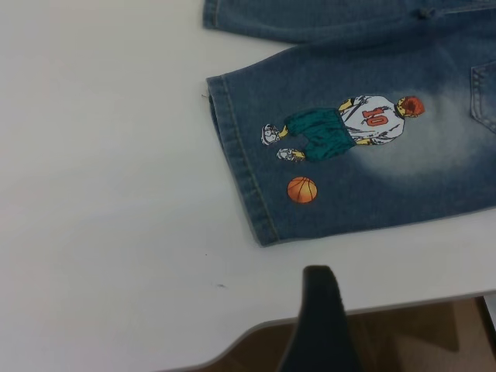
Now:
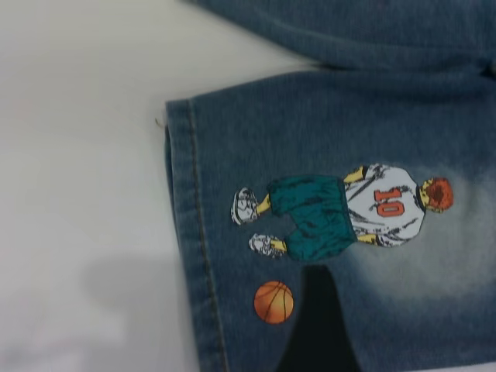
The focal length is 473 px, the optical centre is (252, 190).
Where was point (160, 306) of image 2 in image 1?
[214, 203]
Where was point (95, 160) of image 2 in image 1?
[160, 133]
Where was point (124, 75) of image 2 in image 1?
[170, 87]
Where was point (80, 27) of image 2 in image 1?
[141, 68]
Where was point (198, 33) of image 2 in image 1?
[210, 56]
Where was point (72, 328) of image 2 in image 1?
[162, 222]
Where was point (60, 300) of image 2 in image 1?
[152, 209]
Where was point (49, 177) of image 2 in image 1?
[135, 147]
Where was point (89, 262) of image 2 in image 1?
[166, 187]
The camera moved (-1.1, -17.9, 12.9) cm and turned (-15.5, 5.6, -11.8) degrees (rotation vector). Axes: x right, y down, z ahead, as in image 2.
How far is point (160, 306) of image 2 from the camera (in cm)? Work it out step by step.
Match in image 1: (214, 203)
Lens distortion: small
Corrected for the turn = (214, 203) rotated by (15.5, -5.6, 11.8) degrees = (177, 59)
Shift in y = 59 − 306 = -247 px
Pixels from centre = 59 − 190 = -131 px
Depth = (focal length × move down − pixels from centre × move ahead) / shift = (473 × (-17.9) − (-131) × 12.9) / (-247) = (-8466.7 − (-1689.9)) / (-247) = -6776.8 / (-247) = 27.4 cm
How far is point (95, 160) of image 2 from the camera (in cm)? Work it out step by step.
Match in image 1: (160, 133)
Lens distortion: small
Corrected for the turn = (160, 133) rotated by (15.5, -5.6, 11.8) degrees = (131, -32)
Shift in y = -32 − 160 = -192 px
Pixels from centre = -32 − 190 = -222 px
Depth = (focal length × move down − pixels from centre × move ahead) / shift = (473 × (-17.9) − (-222) × 12.9) / (-192) = (-8466.7 − (-2863.8)) / (-192) = -5602.9 / (-192) = 29.2 cm
